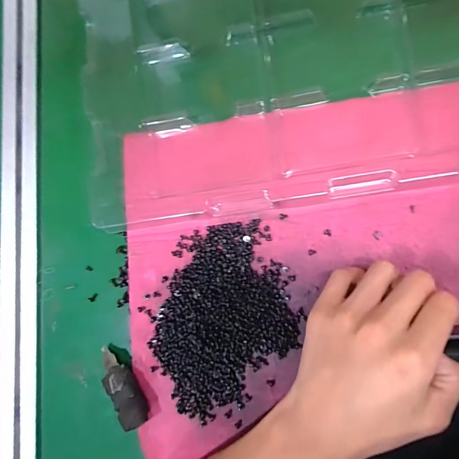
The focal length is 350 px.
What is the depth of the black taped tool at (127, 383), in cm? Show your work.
Opposite edges: (107, 346), (137, 428)
Real span across the line of sight ≈ 7.5 cm
Span in pixels = √((137 - 107)² + (428 - 346)²) = 87 px
Distance from the camera = focal length × real span / span in pixels = 350 × 7.5 / 87 = 30.2 cm
